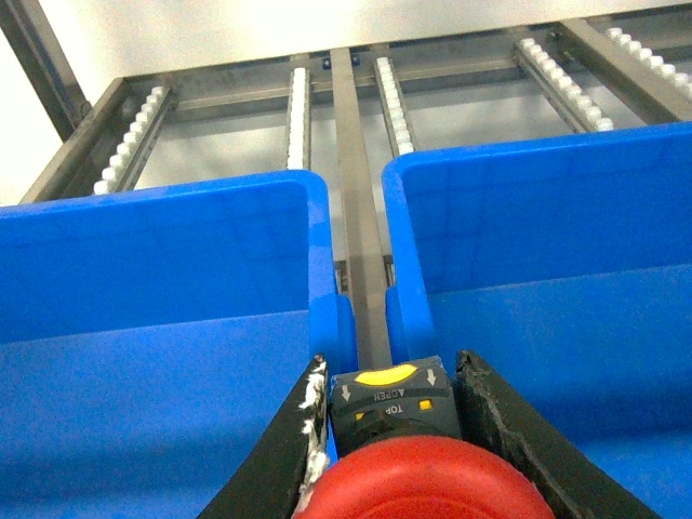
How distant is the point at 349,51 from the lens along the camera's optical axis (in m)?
0.860

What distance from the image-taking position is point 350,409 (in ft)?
0.289

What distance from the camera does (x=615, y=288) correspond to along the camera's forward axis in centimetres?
41.8

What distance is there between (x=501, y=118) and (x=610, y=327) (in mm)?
706

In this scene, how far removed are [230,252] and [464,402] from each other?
30.8 cm

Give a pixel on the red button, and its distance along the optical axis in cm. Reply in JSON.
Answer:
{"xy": [427, 480], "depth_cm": 6.5}

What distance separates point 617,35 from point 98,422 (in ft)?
3.453

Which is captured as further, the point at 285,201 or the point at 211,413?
the point at 211,413

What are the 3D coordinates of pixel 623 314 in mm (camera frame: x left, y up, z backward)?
(-246, -40, -402)

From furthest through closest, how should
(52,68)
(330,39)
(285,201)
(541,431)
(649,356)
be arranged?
(330,39) → (52,68) → (649,356) → (285,201) → (541,431)

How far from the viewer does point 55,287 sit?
1.273 feet

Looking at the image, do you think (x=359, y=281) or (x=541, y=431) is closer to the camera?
(x=541, y=431)

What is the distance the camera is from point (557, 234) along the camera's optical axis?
381mm

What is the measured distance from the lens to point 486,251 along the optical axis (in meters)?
0.389

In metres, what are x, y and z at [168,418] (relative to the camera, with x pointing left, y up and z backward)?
(0.164, -0.130, -0.380)

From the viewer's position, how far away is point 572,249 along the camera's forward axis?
39.8cm

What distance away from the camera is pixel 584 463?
66mm
